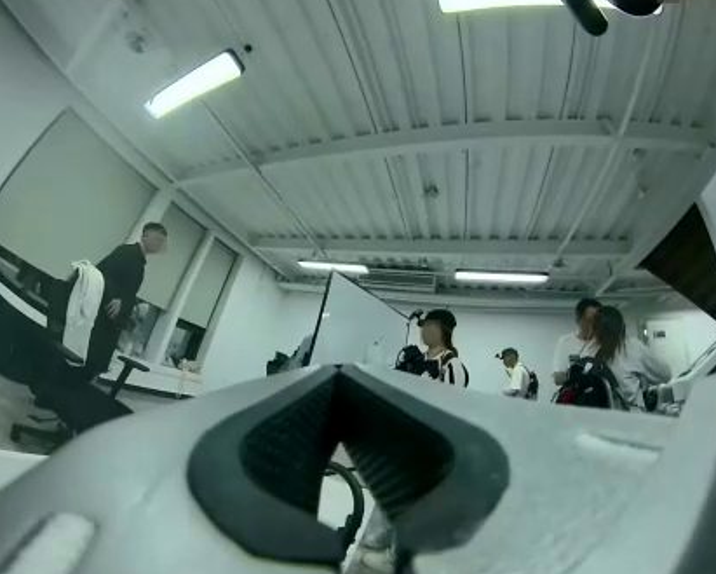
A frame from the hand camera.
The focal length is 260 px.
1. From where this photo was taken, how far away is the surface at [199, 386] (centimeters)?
Roughly 359.5 cm.
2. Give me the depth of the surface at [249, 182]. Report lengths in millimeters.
2797 mm or so.
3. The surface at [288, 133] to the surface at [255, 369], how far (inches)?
That's roughly 164.3 in.
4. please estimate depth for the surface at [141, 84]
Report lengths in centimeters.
That's 152.8 cm.
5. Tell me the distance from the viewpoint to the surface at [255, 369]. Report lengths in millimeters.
It's roughly 4710 mm from the lens.
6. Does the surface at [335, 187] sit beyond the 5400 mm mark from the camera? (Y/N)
N.
